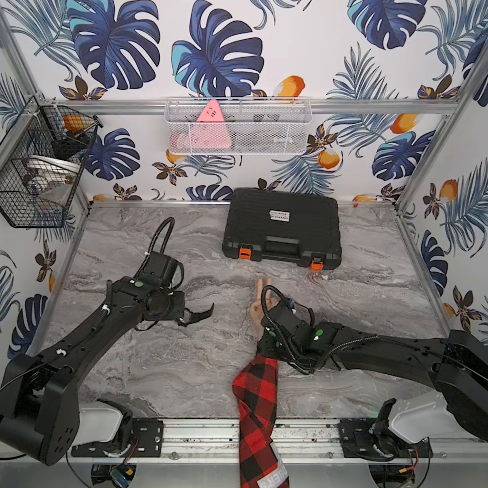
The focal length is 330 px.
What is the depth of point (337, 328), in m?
0.621
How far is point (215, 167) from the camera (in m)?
1.166
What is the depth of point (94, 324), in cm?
51.6
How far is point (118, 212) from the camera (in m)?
1.218
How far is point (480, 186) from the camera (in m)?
0.880
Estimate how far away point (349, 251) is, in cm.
111.4
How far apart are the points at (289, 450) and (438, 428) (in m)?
0.332
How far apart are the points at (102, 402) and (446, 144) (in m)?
1.176
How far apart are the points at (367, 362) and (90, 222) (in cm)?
100.4
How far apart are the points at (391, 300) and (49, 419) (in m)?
0.924
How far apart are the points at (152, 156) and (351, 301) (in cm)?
79.4
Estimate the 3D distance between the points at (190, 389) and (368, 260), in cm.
68.4
